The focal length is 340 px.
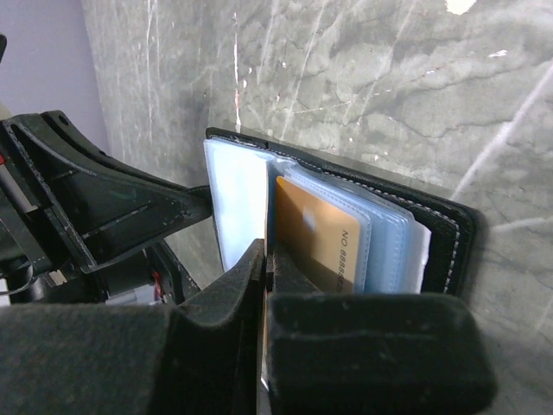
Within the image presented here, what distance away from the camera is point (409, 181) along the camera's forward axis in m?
0.106

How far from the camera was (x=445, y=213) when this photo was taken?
0.309ft

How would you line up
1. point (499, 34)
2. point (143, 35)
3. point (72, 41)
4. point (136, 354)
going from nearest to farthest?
point (136, 354)
point (499, 34)
point (143, 35)
point (72, 41)

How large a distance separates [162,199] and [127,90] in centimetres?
24.3

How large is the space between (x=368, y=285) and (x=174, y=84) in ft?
0.719

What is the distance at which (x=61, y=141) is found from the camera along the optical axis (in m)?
0.201

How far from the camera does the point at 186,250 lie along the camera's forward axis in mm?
335

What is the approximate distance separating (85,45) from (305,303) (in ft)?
2.221

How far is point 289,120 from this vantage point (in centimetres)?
14.9

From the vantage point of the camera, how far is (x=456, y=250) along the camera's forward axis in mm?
93

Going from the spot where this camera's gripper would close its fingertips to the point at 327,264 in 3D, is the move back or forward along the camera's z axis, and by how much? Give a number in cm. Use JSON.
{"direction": "back", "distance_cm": 2.6}

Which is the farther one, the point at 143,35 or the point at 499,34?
the point at 143,35

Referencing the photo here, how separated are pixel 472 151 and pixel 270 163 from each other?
8.3cm

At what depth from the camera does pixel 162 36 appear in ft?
0.846

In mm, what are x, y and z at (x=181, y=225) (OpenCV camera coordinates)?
(-68, 13, 226)

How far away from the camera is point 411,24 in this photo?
3.67 inches

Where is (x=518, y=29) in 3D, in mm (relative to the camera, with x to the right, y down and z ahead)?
(52, -38, 74)

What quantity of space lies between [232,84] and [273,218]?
0.272 ft

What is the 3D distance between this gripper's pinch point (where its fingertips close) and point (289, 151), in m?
0.041

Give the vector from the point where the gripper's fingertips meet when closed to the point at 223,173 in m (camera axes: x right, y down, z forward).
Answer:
(-0.031, -0.035, 0.044)

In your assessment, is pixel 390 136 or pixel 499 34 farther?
pixel 390 136

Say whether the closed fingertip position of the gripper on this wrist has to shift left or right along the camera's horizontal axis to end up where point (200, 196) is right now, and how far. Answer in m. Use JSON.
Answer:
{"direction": "left", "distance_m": 0.053}

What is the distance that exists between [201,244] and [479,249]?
0.772 ft

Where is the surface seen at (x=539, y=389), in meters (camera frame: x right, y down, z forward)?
(0.066, 0.047, 0.087)

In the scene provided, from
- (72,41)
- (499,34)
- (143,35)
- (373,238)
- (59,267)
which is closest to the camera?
(499,34)

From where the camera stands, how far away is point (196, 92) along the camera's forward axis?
0.227m

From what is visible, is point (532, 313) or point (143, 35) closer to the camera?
point (532, 313)
